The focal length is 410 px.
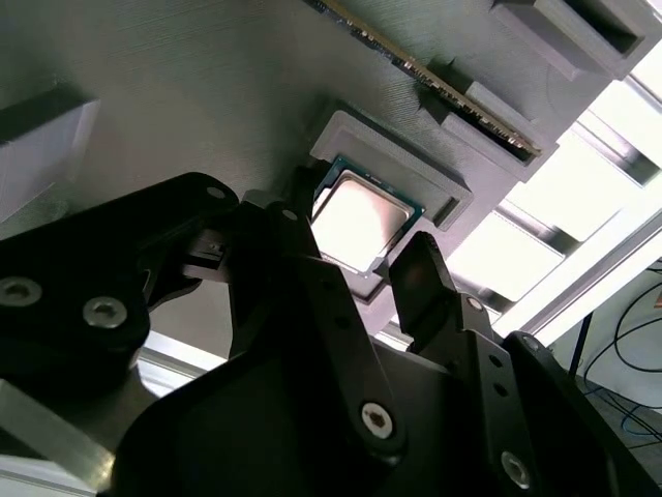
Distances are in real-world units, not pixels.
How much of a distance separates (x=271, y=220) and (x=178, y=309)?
3.76 inches

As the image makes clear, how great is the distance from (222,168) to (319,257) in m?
0.06

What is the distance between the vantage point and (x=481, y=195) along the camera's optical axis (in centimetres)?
15.5

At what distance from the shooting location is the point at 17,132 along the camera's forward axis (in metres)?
0.10

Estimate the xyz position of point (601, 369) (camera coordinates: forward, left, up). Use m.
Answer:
(1.289, -0.864, -0.391)

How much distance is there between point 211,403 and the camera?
0.205 feet

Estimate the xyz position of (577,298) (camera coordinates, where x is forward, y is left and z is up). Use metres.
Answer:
(0.195, -0.119, -0.025)

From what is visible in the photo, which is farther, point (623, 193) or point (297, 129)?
point (623, 193)

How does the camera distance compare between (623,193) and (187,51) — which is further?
(623,193)

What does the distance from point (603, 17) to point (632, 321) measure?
1361mm

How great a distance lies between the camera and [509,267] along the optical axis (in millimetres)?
183

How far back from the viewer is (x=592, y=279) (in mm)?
188

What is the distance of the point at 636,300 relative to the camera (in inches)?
44.36

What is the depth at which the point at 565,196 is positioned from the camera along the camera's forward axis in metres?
0.16

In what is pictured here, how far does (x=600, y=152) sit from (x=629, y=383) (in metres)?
1.55

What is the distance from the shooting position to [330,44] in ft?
0.41

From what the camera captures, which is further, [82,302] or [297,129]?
[297,129]
